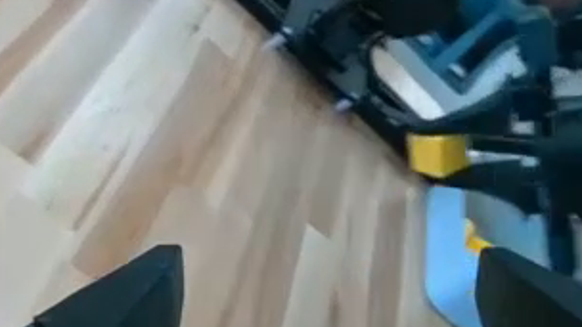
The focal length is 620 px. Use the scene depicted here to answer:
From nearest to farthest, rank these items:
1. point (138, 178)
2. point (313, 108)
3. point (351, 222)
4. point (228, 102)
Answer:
point (138, 178) → point (228, 102) → point (351, 222) → point (313, 108)

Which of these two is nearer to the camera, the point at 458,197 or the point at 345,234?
the point at 345,234

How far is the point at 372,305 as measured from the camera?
0.58 m

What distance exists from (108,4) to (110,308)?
492mm

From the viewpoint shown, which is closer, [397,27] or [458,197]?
[397,27]

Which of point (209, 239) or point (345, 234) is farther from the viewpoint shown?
point (345, 234)

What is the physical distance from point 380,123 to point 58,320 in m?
0.69

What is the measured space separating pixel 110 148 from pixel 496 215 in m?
0.50

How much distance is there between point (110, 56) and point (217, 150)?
0.12 m

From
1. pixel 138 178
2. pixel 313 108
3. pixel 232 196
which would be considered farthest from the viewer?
pixel 313 108

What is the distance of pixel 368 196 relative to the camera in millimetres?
673

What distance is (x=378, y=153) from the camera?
730 millimetres

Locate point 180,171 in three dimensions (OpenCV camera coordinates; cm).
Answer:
(-8.8, 0.6, 49.4)

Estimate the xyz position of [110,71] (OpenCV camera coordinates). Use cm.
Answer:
(-14.3, -7.3, 49.1)

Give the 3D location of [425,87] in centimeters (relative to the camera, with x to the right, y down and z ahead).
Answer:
(18.0, -10.3, 83.4)

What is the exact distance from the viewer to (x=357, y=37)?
686 millimetres

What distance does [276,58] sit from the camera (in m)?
0.67

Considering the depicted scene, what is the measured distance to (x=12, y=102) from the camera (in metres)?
0.41

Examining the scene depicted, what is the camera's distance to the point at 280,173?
22.92 inches

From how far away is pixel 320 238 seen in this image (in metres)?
0.58

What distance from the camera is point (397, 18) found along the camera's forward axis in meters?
0.65

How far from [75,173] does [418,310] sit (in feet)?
1.24

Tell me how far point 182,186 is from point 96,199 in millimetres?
79
